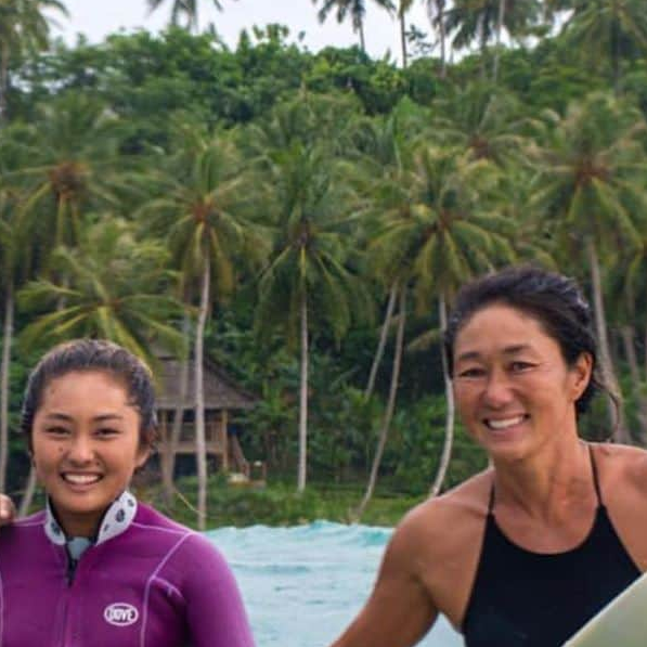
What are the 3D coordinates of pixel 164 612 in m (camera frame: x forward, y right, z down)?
(4.77, -0.41, 0.74)

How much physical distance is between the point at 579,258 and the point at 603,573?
1488 inches

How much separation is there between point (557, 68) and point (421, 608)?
2029 inches

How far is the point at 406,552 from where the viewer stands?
4476 mm

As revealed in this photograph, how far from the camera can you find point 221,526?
3985 centimetres

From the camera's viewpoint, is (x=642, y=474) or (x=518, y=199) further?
(x=518, y=199)

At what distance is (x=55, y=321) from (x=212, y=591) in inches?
1309

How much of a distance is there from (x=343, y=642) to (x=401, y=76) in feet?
174

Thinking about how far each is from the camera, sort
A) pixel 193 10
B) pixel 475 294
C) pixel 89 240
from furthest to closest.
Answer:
pixel 193 10
pixel 89 240
pixel 475 294

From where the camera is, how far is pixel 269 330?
42.0m

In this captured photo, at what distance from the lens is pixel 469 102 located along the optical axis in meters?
47.5

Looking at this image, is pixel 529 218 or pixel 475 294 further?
pixel 529 218

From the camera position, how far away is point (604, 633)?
13.9ft

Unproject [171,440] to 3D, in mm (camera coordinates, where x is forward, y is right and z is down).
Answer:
(41603, -3377, 2606)

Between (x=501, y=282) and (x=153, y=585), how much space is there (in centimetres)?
121

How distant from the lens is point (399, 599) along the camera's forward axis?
4.53 metres

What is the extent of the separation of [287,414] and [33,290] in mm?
8628

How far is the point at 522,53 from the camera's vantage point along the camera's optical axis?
195ft

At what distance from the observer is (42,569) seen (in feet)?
15.7

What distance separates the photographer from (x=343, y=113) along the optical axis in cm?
5105

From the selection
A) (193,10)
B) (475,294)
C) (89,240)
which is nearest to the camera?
(475,294)

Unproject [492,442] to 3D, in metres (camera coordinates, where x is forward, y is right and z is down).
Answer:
(4.28, 0.38, 0.27)

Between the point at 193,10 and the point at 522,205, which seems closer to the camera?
the point at 522,205
